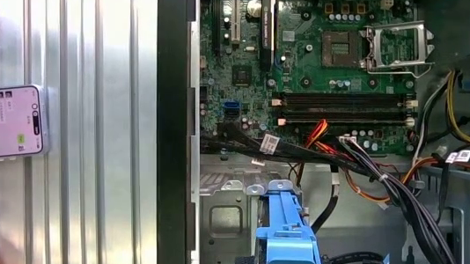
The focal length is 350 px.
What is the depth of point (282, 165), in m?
0.367
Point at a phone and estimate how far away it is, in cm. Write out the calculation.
Pixel: (12, 121)
Edges: (14, 86), (14, 156)
Apparent span = 156 - 86 = 70 px
Real span ~ 7.6 cm
Distance from the camera = focal length * real span / apparent span = 350 * 7.6 / 70 = 38.0 cm
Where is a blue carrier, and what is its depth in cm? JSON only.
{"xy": [286, 245], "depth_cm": 13.1}
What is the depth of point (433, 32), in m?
0.367
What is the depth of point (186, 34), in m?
0.226
